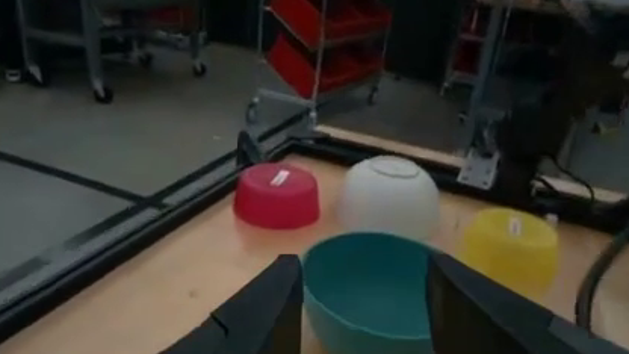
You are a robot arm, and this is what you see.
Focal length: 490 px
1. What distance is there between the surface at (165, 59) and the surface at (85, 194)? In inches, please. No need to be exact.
102 inches
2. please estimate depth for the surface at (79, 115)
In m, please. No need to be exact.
2.99 meters
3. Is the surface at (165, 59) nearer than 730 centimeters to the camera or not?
yep
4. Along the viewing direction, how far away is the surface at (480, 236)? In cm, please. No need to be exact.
57 centimeters
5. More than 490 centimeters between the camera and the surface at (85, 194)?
nope
